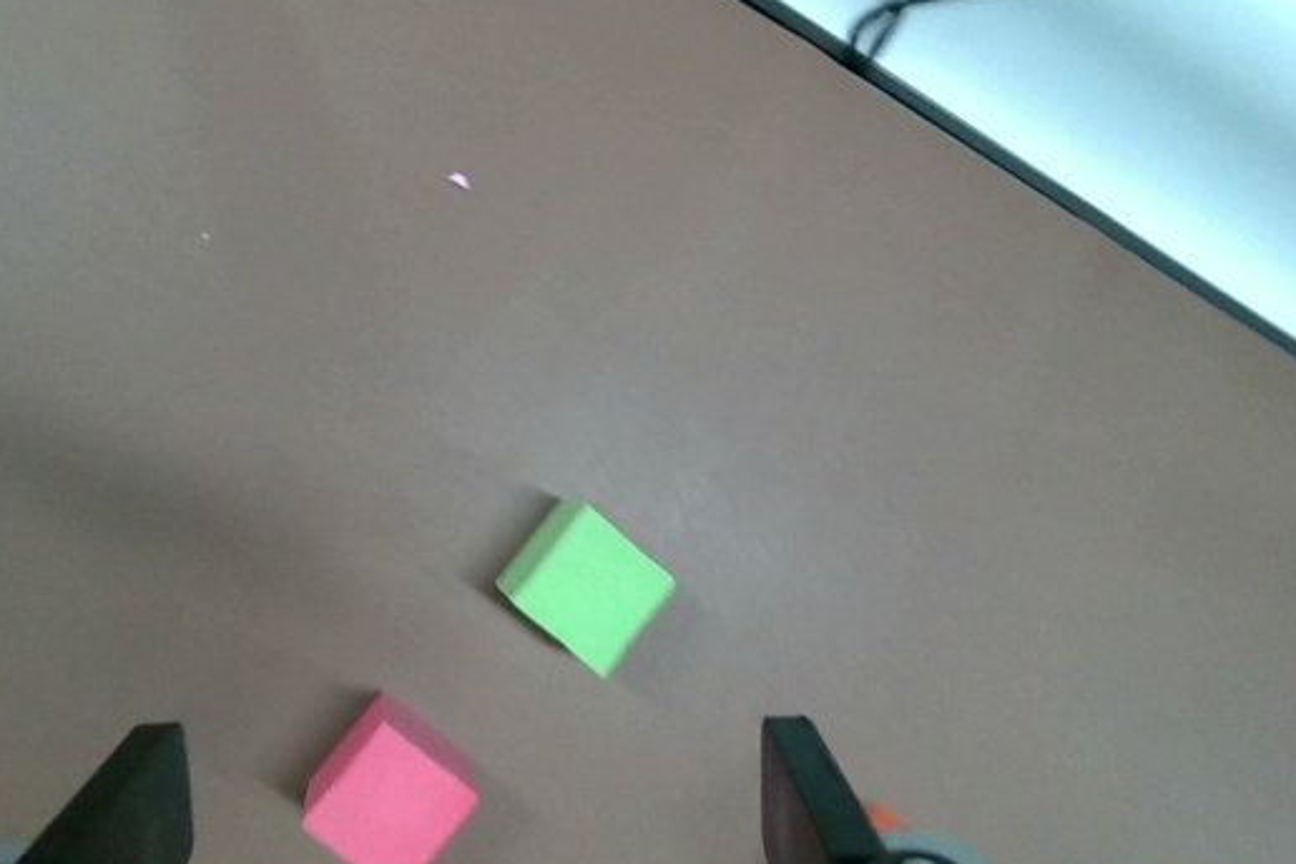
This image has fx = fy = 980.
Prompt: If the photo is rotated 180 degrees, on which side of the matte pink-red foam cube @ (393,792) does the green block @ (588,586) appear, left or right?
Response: left

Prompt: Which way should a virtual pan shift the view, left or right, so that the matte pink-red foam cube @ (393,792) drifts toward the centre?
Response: left

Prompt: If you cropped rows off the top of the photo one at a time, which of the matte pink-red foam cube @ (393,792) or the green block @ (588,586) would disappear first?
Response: the green block

